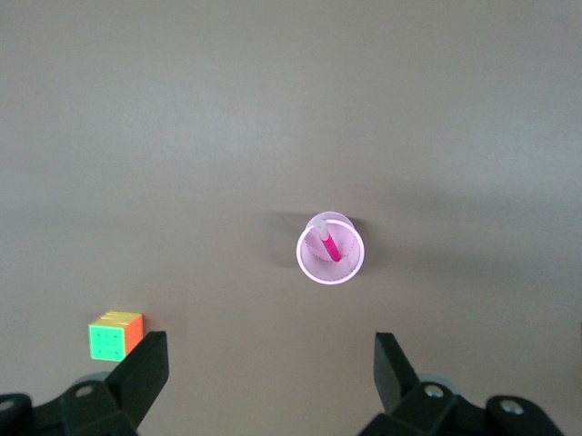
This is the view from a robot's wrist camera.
Q: How far to go forward till I'm level with the pink marker located at 320,227? [cm] Use a full sentence.
A: In the pointing direction, the distance still to close between the jaws and the pink marker located at 320,227 is 30 cm.
Q: how much to move the arm left or right and up or down so it lines up with the pink marker located at 320,227
[cm] Use a full sentence.
A: Along its own axes, the gripper should go toward the pink marker located at 320,227 by 4 cm right and 3 cm up.
